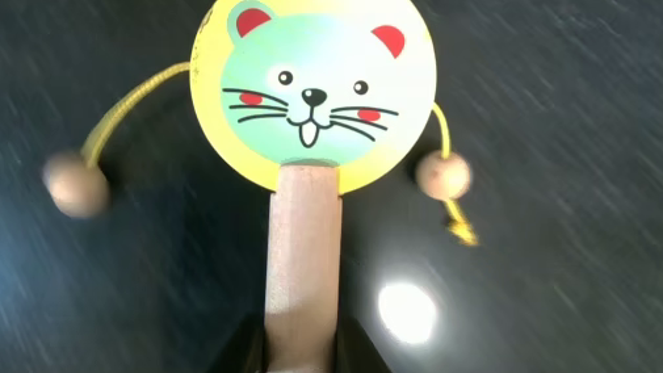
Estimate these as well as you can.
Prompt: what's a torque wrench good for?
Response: it lets you tighten a bolt or nut to a specific torque so it's neither too loose nor too tight.

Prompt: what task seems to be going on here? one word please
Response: shaking

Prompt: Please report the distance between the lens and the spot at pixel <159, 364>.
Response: 10.3 centimetres from the camera.

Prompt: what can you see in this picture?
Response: a toy rattle drum with a cartoon animal face, a wooden handle and two beads on yellow cords, seen against a dark, shiny surface.

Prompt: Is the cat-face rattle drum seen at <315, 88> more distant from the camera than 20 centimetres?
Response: no

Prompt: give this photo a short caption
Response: animal-face rattle drum over a dark surface

